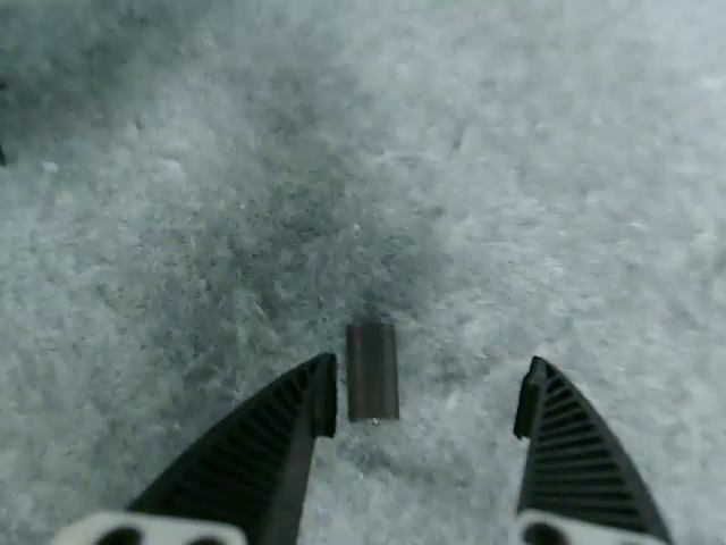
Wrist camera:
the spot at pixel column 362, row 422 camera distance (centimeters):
18.1
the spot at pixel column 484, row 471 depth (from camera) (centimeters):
18.1
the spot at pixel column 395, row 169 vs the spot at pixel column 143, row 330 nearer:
spot at pixel column 143, row 330
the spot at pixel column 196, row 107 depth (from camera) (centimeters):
21.6
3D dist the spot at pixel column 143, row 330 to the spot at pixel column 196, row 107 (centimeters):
9.6
